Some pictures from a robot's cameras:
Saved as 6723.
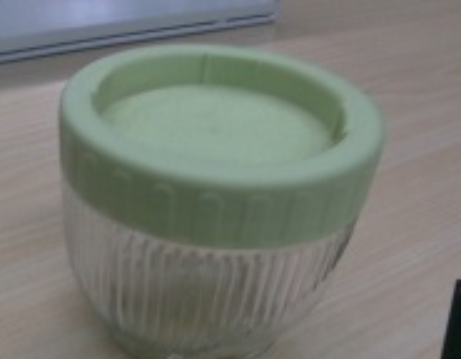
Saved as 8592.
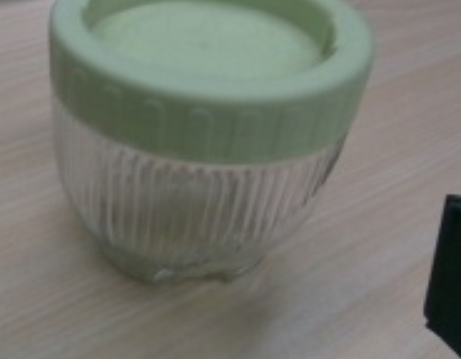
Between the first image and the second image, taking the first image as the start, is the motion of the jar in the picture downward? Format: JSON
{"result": "no"}
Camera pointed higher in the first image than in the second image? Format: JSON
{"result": "yes"}
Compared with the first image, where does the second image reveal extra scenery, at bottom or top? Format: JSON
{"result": "bottom"}
